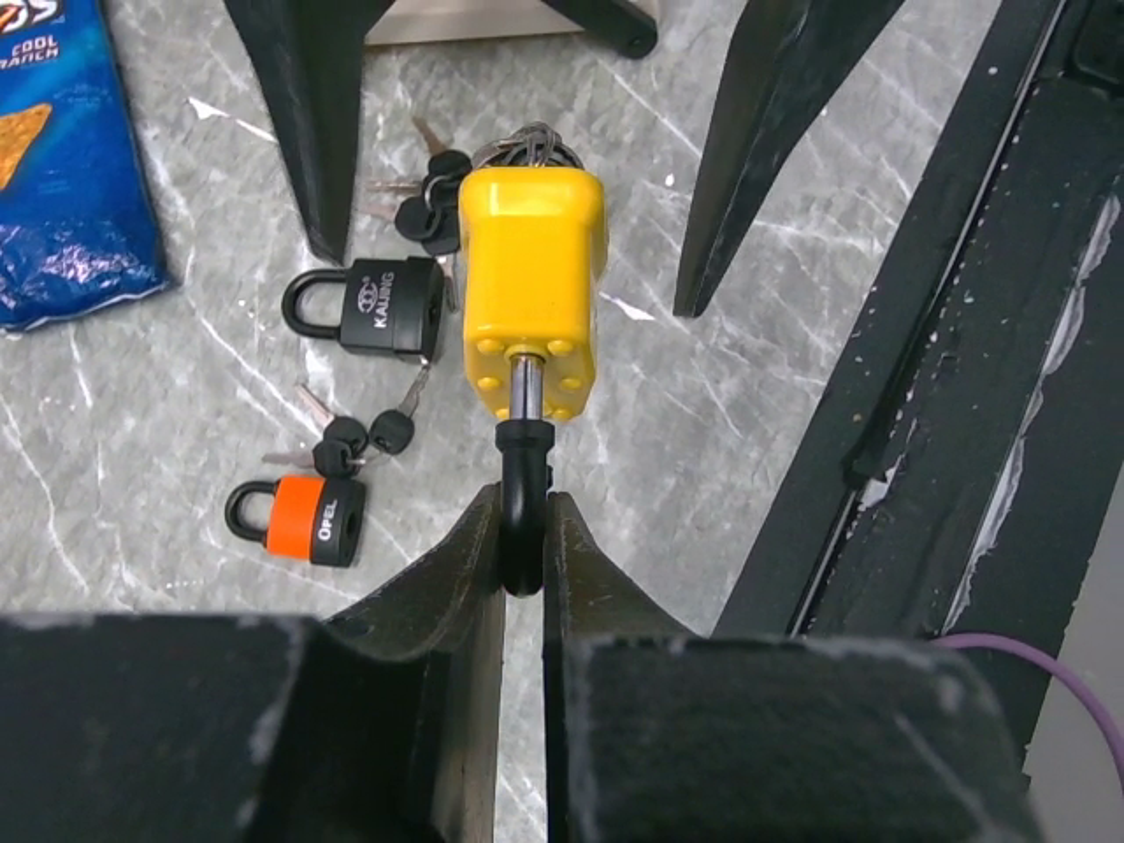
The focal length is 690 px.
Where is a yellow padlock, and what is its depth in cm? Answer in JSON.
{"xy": [533, 220], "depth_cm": 12.6}
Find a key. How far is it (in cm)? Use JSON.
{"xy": [392, 431], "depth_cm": 37.7}
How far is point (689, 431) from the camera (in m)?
0.379
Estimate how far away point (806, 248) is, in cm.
40.2
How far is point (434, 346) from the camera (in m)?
0.386
